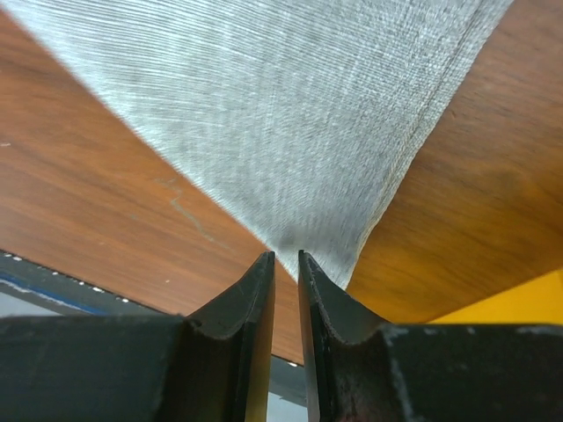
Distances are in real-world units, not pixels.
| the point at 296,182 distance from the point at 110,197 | 104 millimeters. |
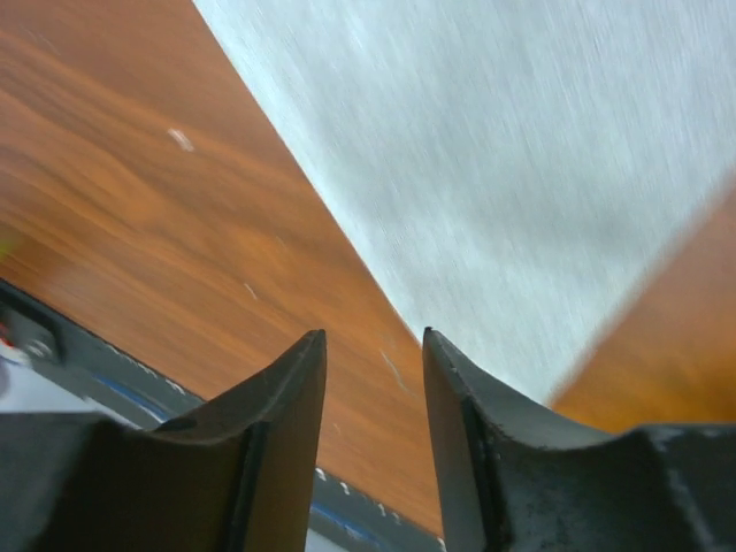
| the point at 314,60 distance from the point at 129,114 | 108 millimeters. |
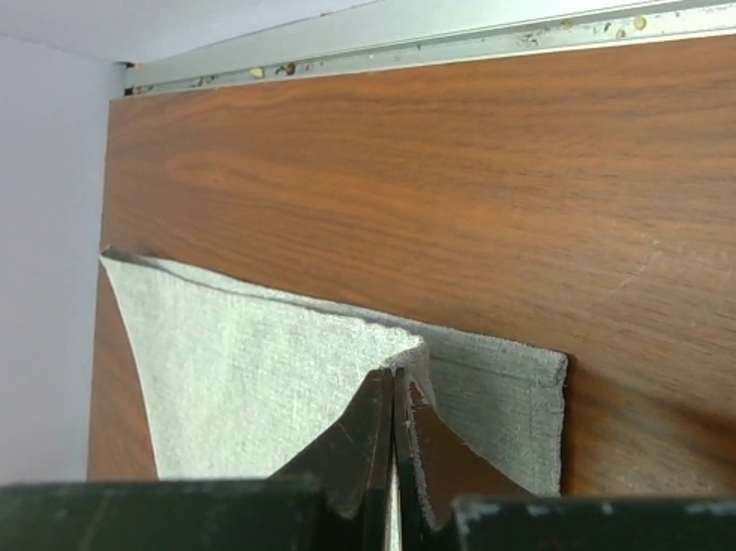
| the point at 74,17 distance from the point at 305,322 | 348 millimeters. |
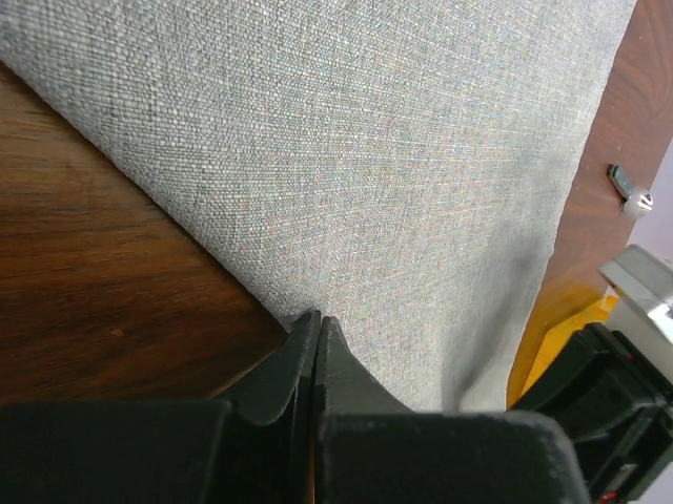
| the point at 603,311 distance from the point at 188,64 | 657 millimeters. |
